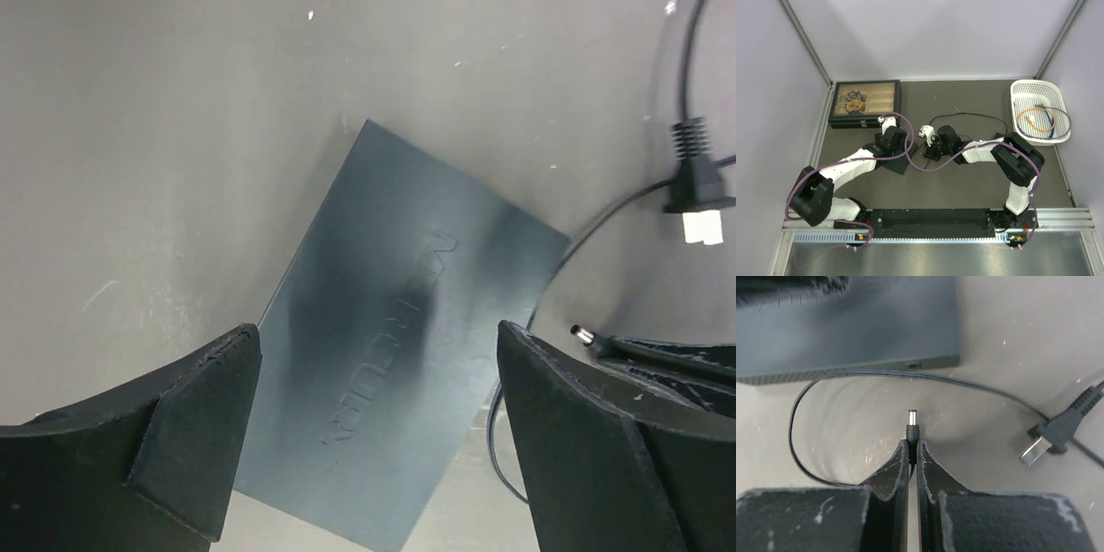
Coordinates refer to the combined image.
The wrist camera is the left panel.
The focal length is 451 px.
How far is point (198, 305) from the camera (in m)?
0.198
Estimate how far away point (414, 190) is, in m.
0.179
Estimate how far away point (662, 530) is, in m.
0.065
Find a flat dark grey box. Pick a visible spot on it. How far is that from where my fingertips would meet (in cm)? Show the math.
Where the fingertips would meet: pixel (376, 334), depth ≈ 14.9 cm
Flat dark grey box: pixel (402, 380), depth ≈ 18.5 cm
Forward = object depth − fingertip depth = 18.5 − 14.9 = 3.6 cm
Right of the fingertips ≈ 1.1 cm
Down from the fingertips ≈ 2.3 cm
Straight-line distance = √(forward² + right² + down²) = √(3.6² + 1.1² + 2.3²) = 4.4 cm
